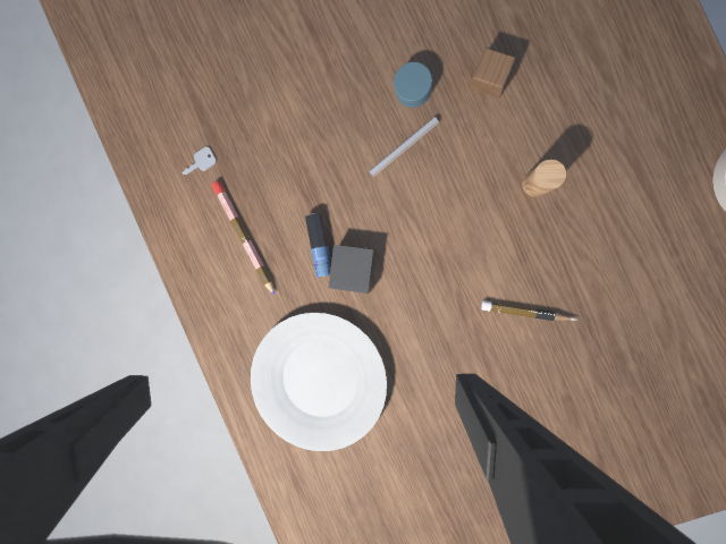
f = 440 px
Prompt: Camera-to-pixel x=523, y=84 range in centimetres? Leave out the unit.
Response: 42.9

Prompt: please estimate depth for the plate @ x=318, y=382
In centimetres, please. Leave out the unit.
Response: 47.3

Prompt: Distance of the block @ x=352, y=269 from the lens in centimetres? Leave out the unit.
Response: 43.9

